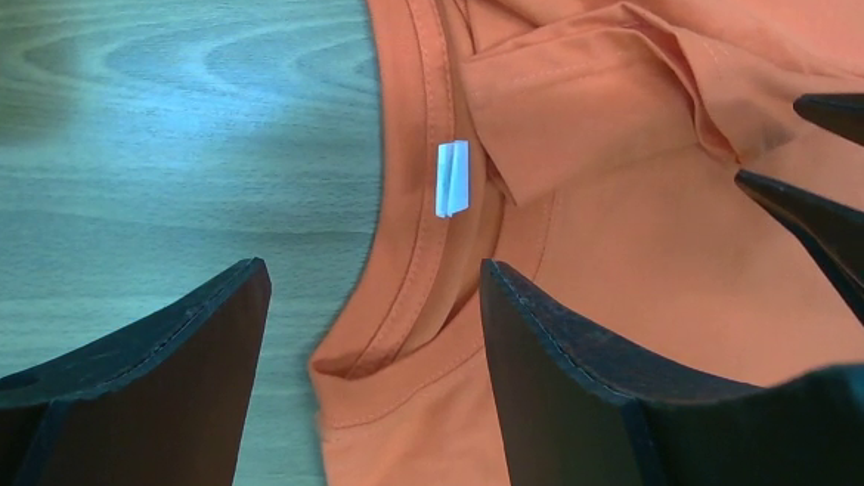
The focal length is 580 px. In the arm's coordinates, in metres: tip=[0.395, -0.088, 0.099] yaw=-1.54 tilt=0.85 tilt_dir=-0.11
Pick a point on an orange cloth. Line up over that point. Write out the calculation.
Orange cloth: pixel (616, 25)
Spot straight below the gripper: (348, 237)
Offset right in the picture ≈ 0.104 m
Offset up in the picture ≈ 0.082 m
Picture right, in the arm's axes = (cos(yaw), sin(yaw)) = (cos(-1.54), sin(-1.54)) = (0.031, -1.000)
Picture up, in the arm's axes = (-sin(yaw), cos(yaw)) = (1.000, 0.031)
Move = offset right × picture right + offset up × picture up = 0.104 × (0.031, -1.000) + 0.082 × (1.000, 0.031) = (0.085, -0.101) m
Goal = tip + move = (0.395, -0.088) + (0.085, -0.101) = (0.480, -0.189) m
Length of the move = √(0.085² + (-0.101)²) = 0.132 m
Lined up already (within 0.02 m)? 0.132 ≥ 0.02, so no
